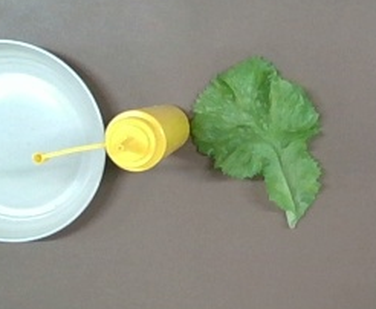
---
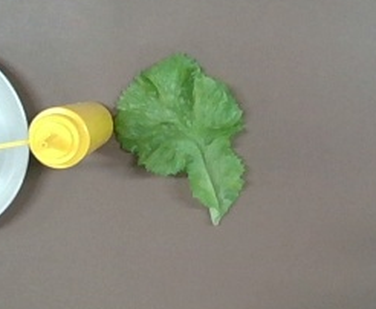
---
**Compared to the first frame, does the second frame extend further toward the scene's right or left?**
Right

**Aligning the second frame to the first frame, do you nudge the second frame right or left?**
Right

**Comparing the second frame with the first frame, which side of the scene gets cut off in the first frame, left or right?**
Right

